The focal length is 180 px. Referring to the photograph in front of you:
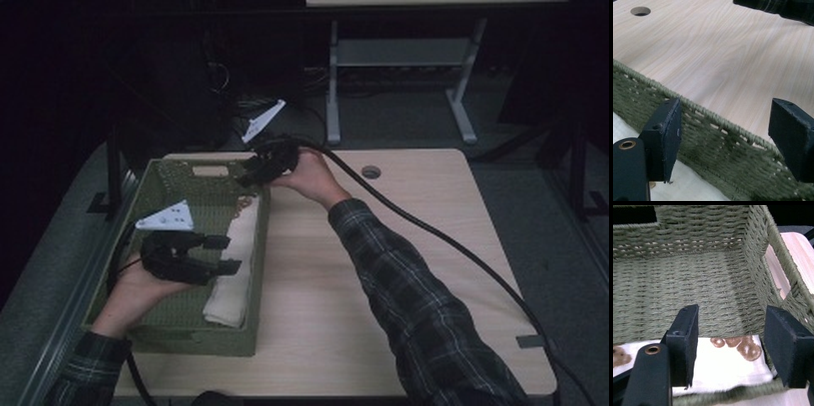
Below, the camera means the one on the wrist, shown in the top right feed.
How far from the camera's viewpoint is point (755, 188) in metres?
0.20

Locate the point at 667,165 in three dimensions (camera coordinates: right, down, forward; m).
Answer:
(-0.019, 0.027, 0.076)

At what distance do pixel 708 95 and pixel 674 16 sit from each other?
10.59 inches

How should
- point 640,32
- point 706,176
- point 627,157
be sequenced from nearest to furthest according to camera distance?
point 627,157
point 706,176
point 640,32

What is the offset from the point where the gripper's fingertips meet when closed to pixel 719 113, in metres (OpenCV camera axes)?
(0.002, 0.015, 0.191)

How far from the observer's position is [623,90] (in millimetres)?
205

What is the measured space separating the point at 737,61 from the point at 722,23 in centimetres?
14.6

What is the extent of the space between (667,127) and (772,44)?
42.8 centimetres

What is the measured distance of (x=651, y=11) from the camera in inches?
18.26

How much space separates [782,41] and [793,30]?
0.07m

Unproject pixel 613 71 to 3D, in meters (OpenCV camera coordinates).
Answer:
(-0.106, -0.030, 0.188)

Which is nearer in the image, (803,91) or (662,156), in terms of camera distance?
(662,156)

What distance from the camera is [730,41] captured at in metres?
0.43

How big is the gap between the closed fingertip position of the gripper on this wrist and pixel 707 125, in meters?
0.06

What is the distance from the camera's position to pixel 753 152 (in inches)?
6.29

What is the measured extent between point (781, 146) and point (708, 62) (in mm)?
302

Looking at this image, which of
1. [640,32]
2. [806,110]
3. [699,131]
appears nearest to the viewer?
[699,131]

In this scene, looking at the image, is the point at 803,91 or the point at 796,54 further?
the point at 796,54

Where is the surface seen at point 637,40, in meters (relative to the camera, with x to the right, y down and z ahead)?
(-0.164, -0.129, 0.386)

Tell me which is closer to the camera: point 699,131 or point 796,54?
point 699,131

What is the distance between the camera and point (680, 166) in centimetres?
23.5

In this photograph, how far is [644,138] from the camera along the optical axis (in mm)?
70

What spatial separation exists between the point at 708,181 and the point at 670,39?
1.011ft

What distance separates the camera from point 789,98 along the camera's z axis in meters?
0.34

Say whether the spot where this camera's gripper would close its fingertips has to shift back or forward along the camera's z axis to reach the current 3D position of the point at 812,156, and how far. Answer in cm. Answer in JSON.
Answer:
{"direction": "back", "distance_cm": 3.8}

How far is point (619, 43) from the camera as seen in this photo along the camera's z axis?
372 mm

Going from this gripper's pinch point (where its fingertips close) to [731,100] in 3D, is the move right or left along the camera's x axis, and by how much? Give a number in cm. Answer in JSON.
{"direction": "right", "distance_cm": 2.4}
